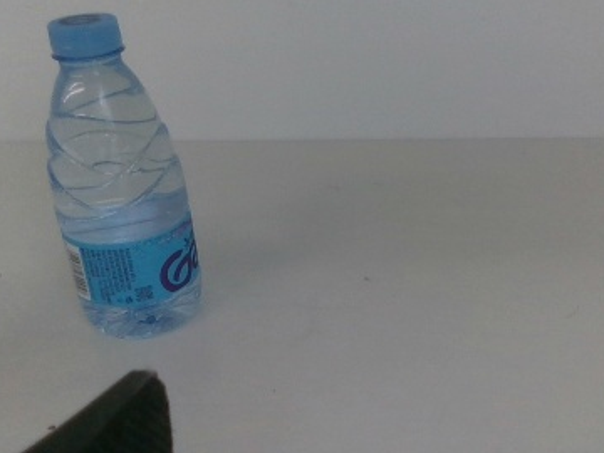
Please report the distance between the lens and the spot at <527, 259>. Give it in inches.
The spot at <527, 259> sits about 18.2 inches away.

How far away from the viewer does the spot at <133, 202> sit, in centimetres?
The depth is 37.8 centimetres.

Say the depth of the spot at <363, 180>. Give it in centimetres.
It's about 57.7 centimetres away.

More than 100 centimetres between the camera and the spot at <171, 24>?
nope

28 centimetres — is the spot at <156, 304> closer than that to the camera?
nope

